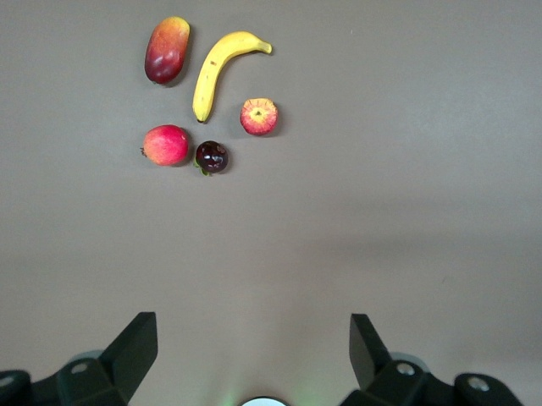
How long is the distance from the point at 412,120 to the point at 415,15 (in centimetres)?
19.1

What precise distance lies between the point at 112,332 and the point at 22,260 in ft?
0.789

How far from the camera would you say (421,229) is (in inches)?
26.07

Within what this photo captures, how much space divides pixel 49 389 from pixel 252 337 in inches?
25.34

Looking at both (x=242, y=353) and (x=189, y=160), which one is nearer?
(x=189, y=160)

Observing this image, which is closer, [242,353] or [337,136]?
[337,136]

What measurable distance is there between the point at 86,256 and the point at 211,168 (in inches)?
13.20

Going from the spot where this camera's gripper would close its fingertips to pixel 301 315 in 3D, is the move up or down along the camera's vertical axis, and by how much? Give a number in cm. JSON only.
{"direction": "down", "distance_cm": 16.8}

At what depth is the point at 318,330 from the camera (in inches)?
27.51

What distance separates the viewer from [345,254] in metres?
0.673

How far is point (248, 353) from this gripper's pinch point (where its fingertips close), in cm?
60.4

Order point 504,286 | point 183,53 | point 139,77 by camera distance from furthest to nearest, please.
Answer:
point 504,286 > point 139,77 > point 183,53

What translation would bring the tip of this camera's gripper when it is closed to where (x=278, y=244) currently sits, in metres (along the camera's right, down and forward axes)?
(0.019, 0.016, 0.508)

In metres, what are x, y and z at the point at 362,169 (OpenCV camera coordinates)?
(0.174, -0.073, 0.647)

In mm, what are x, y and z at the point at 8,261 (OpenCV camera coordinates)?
(-558, 116, 685)

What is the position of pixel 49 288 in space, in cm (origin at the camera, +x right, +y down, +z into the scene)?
(-47.8, 17.4, 69.4)

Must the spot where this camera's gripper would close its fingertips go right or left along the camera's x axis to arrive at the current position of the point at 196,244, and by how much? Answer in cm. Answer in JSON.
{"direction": "left", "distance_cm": 14.8}

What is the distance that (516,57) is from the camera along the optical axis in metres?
0.611

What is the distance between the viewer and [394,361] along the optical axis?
111 mm

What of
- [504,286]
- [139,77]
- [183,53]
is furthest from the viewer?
[504,286]

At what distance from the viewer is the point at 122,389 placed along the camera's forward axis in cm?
12.1

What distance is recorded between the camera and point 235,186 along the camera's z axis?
2.155 ft

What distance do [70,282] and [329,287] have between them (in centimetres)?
54.7

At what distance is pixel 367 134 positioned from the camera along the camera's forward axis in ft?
2.089

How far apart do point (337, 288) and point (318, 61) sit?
45.5 cm

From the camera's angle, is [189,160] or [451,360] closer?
[189,160]

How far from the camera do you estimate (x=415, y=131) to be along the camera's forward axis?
634mm
